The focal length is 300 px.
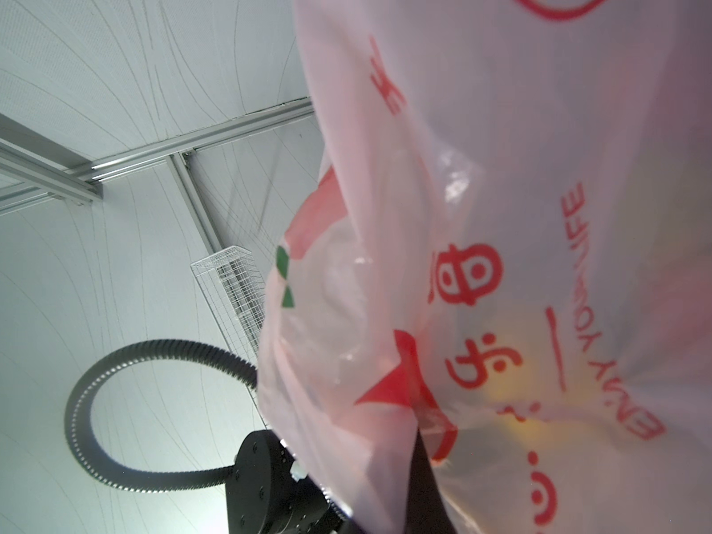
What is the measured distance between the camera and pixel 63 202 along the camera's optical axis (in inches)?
27.17

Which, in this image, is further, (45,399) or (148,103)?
(45,399)

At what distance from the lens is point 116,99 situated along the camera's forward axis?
0.545 metres

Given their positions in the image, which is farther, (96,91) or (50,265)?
(50,265)

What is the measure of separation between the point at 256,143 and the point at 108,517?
0.776 m

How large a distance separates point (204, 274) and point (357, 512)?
28.26 inches

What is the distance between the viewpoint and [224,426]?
2.291 ft

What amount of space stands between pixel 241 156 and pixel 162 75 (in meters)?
0.225

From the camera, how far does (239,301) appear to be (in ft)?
2.339

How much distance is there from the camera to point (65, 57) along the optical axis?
0.451 meters

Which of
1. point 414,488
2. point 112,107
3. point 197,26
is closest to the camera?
point 414,488

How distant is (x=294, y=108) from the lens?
743mm

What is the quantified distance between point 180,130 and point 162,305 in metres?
0.349

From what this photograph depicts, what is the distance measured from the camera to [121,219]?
701 millimetres

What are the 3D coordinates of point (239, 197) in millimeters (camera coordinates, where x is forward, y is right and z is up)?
(741, -267, 153)

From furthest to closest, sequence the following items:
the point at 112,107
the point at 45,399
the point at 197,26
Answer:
1. the point at 45,399
2. the point at 112,107
3. the point at 197,26

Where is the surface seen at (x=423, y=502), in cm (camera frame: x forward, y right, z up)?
(6.4, 1.5, -4.7)

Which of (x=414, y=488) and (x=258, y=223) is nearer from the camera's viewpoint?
(x=414, y=488)

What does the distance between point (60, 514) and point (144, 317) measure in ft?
1.167

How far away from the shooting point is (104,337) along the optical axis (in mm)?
685

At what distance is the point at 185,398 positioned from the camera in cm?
69.3

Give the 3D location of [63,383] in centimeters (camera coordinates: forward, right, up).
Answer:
(67.2, -56.0, -21.1)

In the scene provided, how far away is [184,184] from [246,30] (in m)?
0.342
